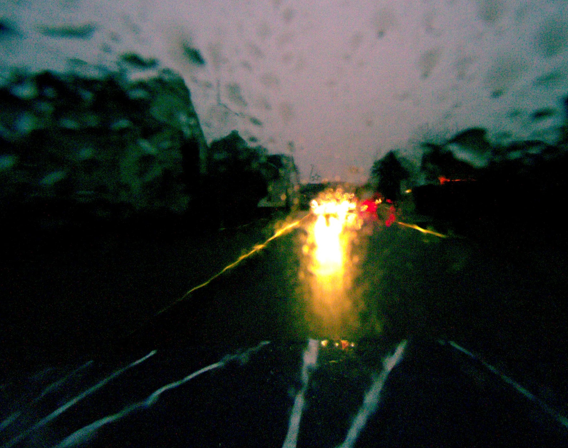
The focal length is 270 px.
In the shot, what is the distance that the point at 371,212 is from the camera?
37094 millimetres

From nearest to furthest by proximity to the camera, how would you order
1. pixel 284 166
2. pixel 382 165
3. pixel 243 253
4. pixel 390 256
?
pixel 390 256 → pixel 243 253 → pixel 284 166 → pixel 382 165

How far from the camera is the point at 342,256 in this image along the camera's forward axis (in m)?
8.46

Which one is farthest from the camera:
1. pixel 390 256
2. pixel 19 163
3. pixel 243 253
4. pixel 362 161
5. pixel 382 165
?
pixel 382 165

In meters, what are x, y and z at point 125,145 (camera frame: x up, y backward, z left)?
(3.86, -13.84, 7.58)

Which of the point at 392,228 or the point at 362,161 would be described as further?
the point at 362,161

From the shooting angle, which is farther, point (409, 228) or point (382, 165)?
point (382, 165)

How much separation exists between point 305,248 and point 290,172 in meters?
42.0

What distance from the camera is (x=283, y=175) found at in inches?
1849

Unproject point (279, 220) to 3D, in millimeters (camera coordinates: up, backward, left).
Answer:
(345, -24479, 253)

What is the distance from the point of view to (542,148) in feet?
113

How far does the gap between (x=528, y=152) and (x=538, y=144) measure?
508 cm

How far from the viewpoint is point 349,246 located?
10.4 metres

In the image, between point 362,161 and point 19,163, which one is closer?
point 19,163

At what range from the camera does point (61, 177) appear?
1423cm

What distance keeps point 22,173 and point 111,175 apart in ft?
14.8

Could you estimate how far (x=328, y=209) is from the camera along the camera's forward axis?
1183 inches

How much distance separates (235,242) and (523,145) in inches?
1880

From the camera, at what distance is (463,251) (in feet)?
29.3

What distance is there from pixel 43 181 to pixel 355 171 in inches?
1440

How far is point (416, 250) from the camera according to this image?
9267mm

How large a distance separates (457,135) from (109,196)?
32789mm

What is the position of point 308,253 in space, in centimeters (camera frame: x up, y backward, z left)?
(-100, -934, -93)
